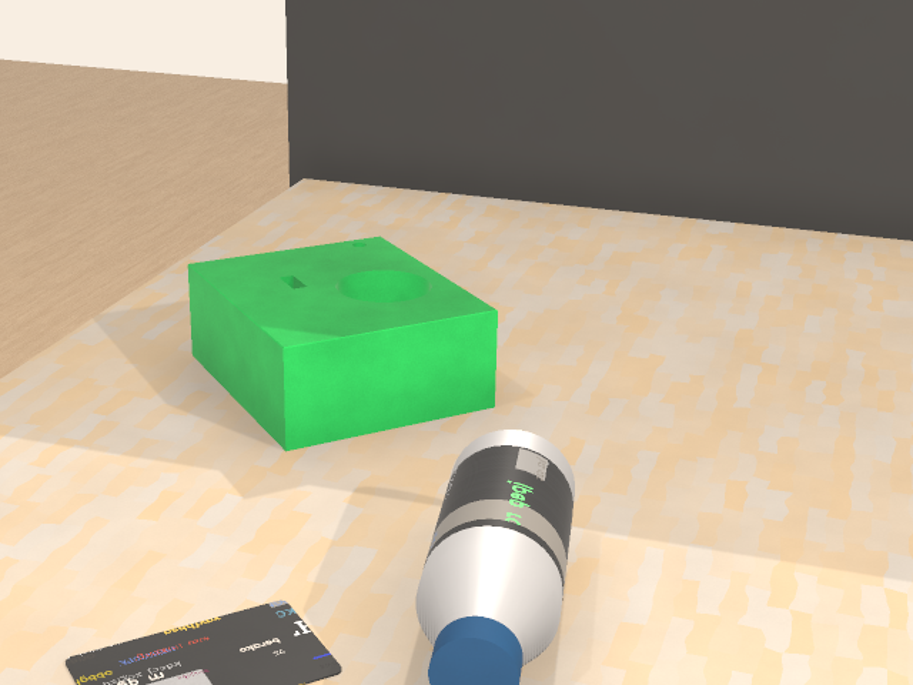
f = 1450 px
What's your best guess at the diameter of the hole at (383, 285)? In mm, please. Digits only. 49
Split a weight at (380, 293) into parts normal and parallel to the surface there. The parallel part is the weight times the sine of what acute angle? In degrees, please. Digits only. 90
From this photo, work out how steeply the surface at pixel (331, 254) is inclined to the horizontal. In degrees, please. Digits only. 0
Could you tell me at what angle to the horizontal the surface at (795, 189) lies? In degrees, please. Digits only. 90
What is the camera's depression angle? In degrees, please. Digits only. 22
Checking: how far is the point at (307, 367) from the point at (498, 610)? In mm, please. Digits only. 219
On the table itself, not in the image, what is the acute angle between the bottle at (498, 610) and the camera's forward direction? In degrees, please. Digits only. 7
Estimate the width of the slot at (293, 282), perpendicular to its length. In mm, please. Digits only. 8
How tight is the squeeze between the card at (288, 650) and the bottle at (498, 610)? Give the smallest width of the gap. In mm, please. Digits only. 32
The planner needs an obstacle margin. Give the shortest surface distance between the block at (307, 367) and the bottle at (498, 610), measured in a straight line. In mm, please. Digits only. 105
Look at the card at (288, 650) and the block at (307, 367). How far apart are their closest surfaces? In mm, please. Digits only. 132
